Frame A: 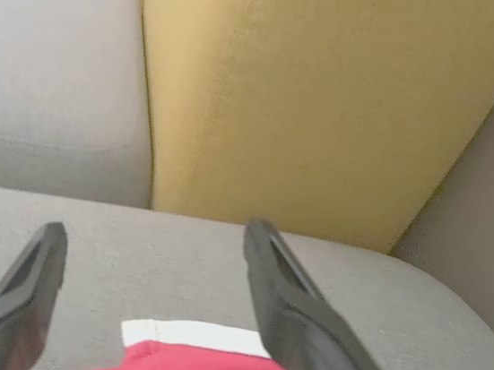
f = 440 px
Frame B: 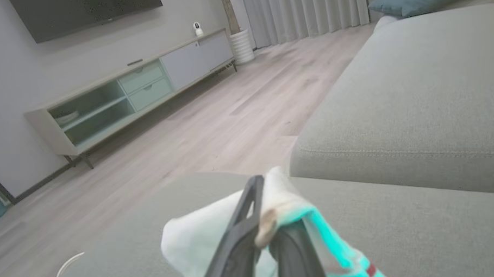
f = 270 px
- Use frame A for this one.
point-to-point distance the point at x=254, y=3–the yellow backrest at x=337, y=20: 7.3 centimetres
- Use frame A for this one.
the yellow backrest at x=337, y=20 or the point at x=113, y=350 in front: the point at x=113, y=350
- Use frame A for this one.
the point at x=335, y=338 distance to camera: 7.7 centimetres
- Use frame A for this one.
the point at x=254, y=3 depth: 40.2 centimetres
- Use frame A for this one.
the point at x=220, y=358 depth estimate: 21.5 centimetres
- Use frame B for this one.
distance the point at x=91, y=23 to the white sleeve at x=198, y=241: 261.2 centimetres
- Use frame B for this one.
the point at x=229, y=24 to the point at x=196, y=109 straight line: 163.5 centimetres
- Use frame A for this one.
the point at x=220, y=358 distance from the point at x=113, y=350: 6.8 centimetres
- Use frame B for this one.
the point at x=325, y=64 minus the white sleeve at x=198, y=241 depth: 216.4 centimetres
